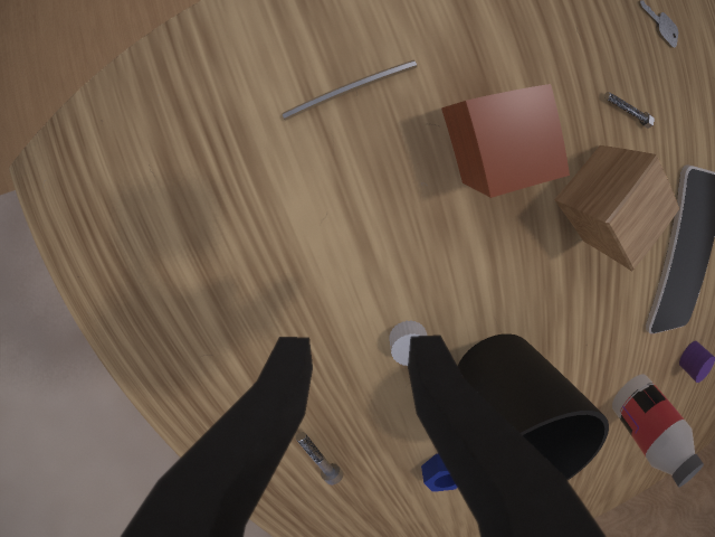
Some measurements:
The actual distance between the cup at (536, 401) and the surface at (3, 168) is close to 1.795 m.
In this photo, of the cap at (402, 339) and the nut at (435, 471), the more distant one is the nut.
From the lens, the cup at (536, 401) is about 0.139 m away.
